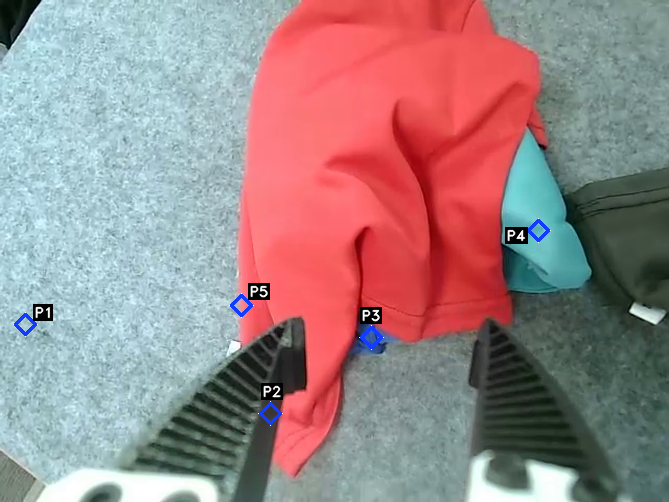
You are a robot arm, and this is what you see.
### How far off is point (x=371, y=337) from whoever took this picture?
10.6 inches.

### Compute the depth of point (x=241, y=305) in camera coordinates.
11.3 inches.

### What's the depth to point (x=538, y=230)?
9.0 inches.

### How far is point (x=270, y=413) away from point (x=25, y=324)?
11.5 inches.

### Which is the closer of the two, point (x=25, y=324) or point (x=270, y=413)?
Point (x=270, y=413).

